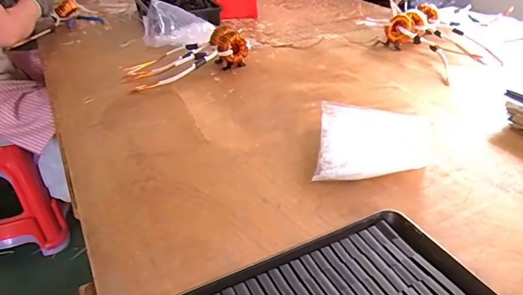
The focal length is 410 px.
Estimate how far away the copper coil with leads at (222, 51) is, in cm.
104.4
